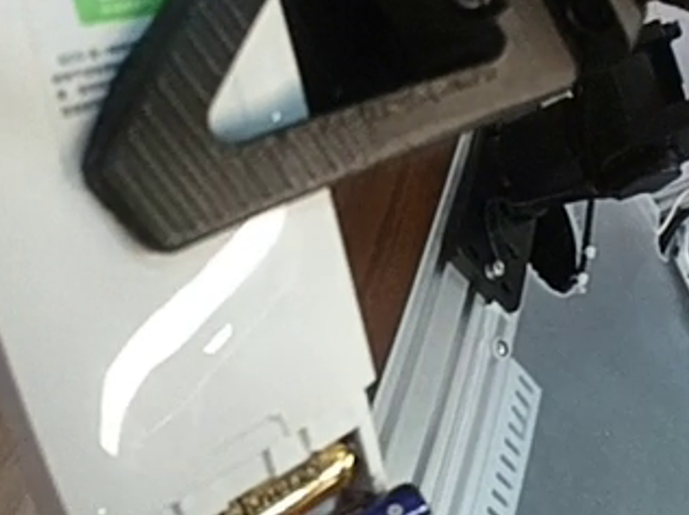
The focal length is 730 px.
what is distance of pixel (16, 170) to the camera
About 0.08 m
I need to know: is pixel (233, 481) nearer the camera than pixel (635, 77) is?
Yes
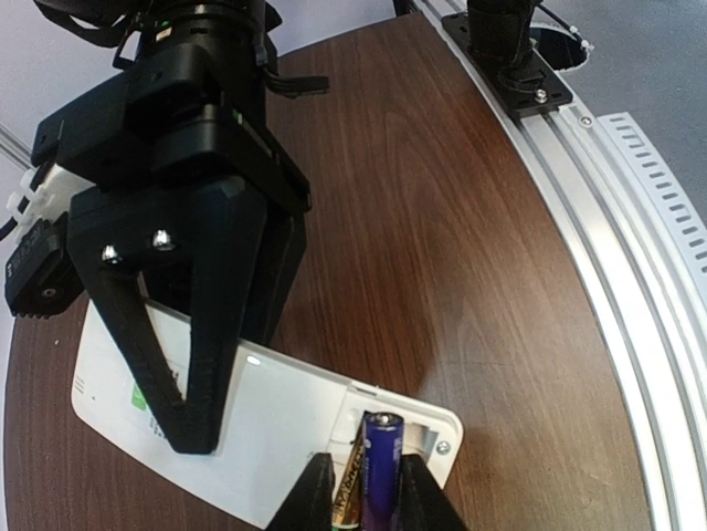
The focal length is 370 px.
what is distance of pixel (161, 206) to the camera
About 0.09 m
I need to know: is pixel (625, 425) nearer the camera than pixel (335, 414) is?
No
